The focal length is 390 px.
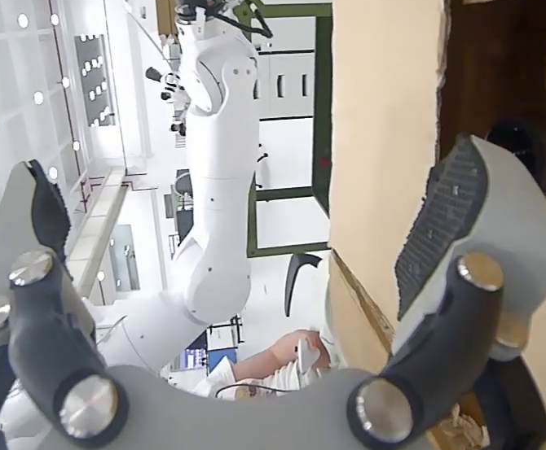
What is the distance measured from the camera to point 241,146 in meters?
0.506

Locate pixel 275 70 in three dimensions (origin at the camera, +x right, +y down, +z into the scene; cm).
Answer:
(0.6, -77.5, 187.1)

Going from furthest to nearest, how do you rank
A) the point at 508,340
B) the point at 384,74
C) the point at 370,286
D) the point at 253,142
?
the point at 253,142 → the point at 370,286 → the point at 384,74 → the point at 508,340

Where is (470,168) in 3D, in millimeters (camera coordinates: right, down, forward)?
(45, -13, 90)

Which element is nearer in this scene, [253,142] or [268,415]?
[268,415]

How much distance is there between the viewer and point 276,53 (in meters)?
1.831

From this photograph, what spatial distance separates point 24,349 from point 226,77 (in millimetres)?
439

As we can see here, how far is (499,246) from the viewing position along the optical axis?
0.265 feet

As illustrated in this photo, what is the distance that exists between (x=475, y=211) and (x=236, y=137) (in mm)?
440

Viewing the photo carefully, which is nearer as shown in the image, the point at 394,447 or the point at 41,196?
the point at 394,447

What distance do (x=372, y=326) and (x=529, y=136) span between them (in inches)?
6.30

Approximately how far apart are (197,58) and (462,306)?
0.449 metres

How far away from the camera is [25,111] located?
19.524ft

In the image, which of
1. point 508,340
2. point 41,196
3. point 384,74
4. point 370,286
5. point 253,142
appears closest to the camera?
point 508,340

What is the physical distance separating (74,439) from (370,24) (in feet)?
0.697

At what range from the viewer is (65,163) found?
273.50 inches

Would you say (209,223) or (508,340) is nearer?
(508,340)

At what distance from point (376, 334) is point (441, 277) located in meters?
0.215

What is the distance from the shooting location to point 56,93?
6.551 metres

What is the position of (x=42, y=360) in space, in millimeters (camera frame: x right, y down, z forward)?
(-38, 22, 66)

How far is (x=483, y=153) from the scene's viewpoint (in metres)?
0.089

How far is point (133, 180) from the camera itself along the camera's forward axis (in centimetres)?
692.6

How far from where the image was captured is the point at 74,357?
0.068 m
